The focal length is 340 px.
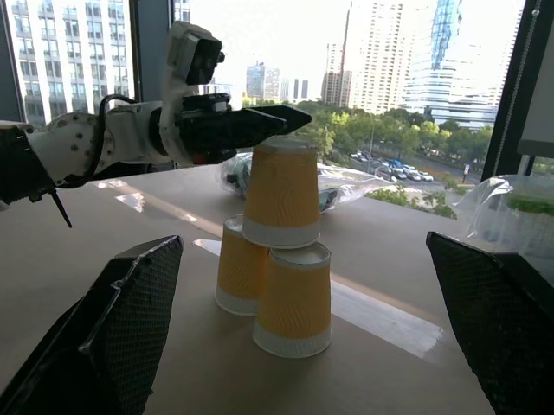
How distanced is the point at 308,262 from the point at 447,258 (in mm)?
191

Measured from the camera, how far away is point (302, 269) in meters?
0.275

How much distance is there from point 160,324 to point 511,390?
0.076m

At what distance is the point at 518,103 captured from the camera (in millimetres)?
630

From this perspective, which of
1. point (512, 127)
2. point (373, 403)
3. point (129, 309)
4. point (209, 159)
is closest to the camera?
point (129, 309)

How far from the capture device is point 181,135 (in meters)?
0.306

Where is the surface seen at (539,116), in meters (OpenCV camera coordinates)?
(0.486, -0.167, 0.616)

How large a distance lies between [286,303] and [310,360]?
0.056 meters

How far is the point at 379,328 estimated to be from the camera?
13.35 inches

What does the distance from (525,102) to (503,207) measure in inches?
15.96

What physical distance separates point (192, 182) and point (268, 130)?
20.39 inches

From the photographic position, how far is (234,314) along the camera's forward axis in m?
0.343

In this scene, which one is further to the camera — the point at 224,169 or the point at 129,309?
the point at 224,169

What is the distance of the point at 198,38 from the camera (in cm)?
28.8

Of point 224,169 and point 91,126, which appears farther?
point 224,169

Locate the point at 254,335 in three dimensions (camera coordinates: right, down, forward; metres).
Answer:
(-0.017, 0.117, 0.311)

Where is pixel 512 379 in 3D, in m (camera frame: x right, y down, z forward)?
(0.047, 0.034, 0.066)

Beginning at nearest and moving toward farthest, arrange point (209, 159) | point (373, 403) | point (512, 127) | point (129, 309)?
point (129, 309) → point (373, 403) → point (209, 159) → point (512, 127)

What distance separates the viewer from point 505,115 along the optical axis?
26.06 inches

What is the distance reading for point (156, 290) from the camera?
0.082m

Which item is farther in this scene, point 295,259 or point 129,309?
point 295,259

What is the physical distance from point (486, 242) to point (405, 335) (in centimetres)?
13.1

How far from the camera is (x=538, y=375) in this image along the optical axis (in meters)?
0.061
